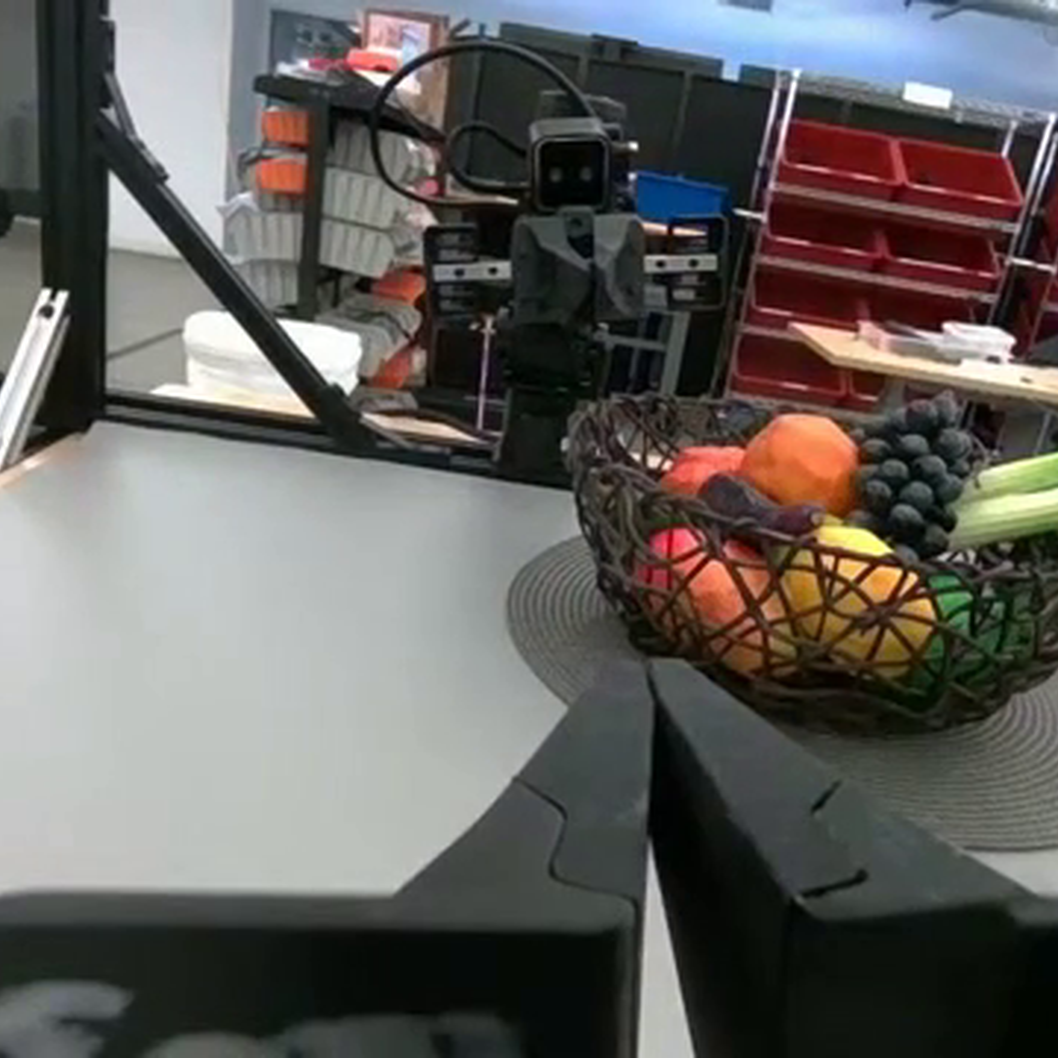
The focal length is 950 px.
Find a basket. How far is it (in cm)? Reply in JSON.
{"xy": [874, 645], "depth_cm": 41.6}
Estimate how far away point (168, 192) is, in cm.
67.7
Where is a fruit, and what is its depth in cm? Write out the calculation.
Position in the image: (800, 454)
Opposite edges: (746, 447), (855, 472)
Size in pixels = √((855 - 746)² + (472 - 447)²) = 112 px
Actual size ≈ 6.3 cm
Depth = focal length × actual size / size in pixels = 950 × 6.3 / 112 = 53.4 cm
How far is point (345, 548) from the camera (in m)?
0.593
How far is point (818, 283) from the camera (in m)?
4.163
